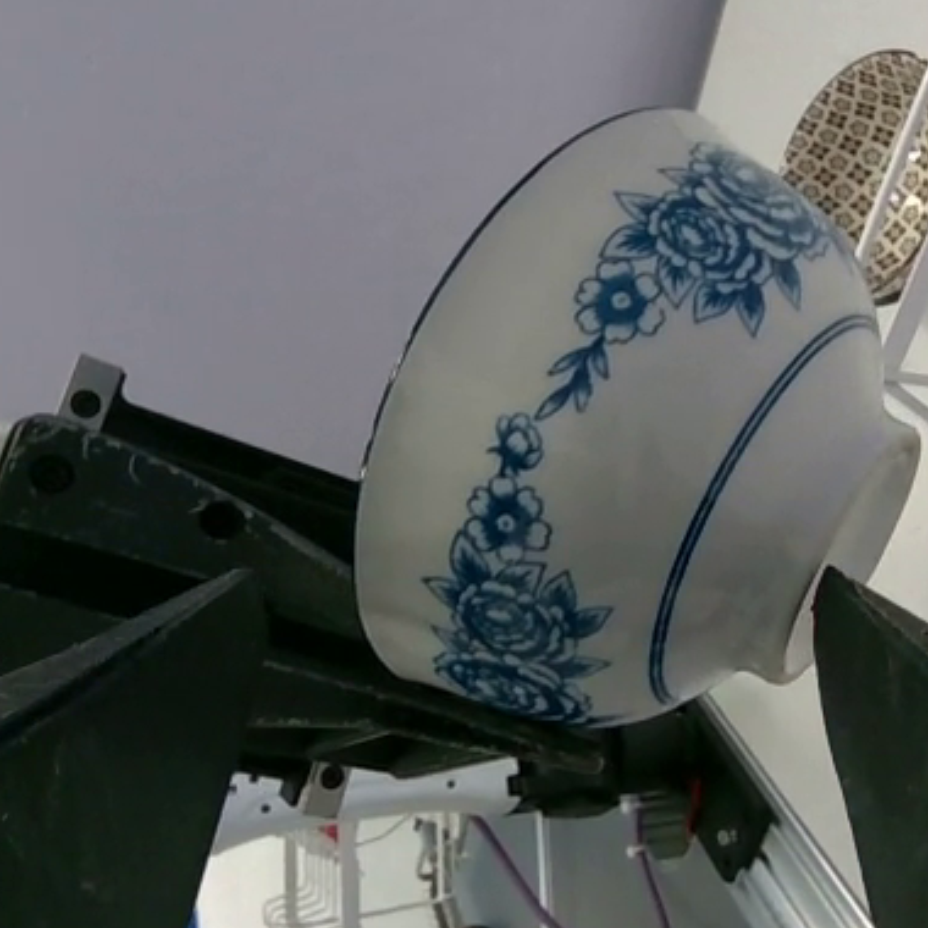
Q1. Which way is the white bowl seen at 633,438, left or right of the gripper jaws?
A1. To center on the white bowl seen at 633,438, the arm must translate right.

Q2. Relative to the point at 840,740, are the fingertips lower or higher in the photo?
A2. In the photo, the fingertips appear higher than the point at 840,740.

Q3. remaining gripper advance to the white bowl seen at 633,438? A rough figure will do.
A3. To be level with the white bowl seen at 633,438, the gripper must still advance 0.01m.

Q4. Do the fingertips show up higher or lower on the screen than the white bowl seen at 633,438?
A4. The fingertips are lower in the shot.

